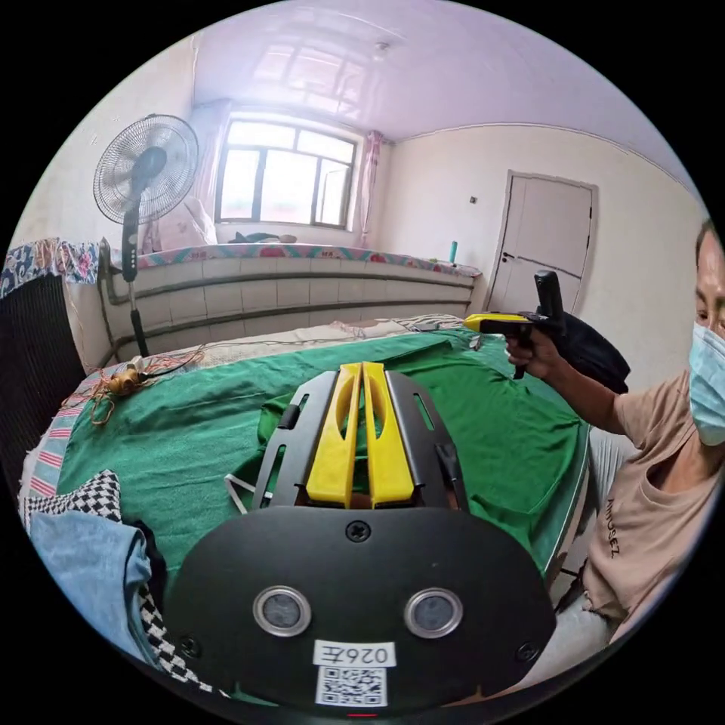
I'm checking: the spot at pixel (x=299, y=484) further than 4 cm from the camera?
yes
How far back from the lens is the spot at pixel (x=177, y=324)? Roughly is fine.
Estimated at 103 cm.
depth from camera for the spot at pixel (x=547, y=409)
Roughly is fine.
Close to 55 cm.
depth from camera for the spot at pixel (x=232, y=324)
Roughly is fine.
It's roughly 126 cm from the lens.
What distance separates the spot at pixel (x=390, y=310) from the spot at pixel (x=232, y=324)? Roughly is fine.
It's about 142 cm.
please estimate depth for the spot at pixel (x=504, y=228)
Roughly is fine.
Its depth is about 206 cm.
